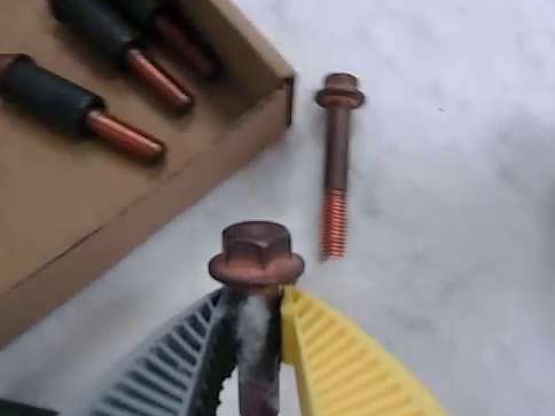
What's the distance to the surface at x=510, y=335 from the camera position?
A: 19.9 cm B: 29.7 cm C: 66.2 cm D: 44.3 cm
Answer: A
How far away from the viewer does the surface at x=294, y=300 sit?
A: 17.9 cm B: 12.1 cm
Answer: B
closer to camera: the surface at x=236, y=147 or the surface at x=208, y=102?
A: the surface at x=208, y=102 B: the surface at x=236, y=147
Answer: B
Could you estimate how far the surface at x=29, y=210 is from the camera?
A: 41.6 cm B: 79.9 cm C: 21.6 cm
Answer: C
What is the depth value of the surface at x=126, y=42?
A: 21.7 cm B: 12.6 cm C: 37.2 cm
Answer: A
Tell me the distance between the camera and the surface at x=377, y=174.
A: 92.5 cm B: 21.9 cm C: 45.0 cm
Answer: B
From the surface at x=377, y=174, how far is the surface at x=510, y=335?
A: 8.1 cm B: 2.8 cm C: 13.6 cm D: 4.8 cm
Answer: A
